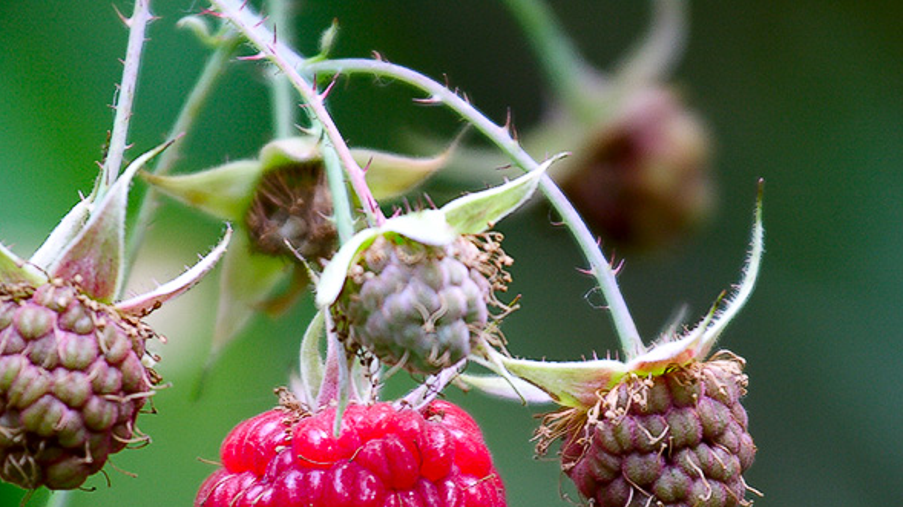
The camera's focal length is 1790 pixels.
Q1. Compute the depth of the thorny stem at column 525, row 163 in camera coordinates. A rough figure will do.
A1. Depth: 4 inches.

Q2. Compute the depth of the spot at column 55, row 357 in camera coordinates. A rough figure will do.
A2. Depth: 3 inches.

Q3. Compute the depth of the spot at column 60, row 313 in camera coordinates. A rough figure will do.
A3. Depth: 3 inches.

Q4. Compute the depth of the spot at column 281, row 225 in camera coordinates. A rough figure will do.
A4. Depth: 4 inches.

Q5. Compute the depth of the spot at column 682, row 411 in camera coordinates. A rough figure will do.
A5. Depth: 4 inches.

